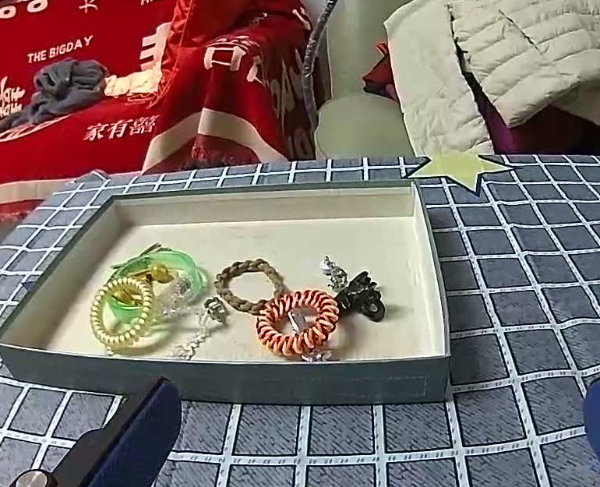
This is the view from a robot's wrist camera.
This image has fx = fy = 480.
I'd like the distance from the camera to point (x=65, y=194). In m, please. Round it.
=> approximately 0.56 metres
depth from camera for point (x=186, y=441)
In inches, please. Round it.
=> approximately 10 inches
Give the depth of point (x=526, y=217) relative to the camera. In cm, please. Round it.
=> approximately 40 centimetres
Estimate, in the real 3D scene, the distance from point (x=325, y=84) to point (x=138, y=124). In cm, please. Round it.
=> approximately 83 centimetres
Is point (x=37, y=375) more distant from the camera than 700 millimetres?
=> no
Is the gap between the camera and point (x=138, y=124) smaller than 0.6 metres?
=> no
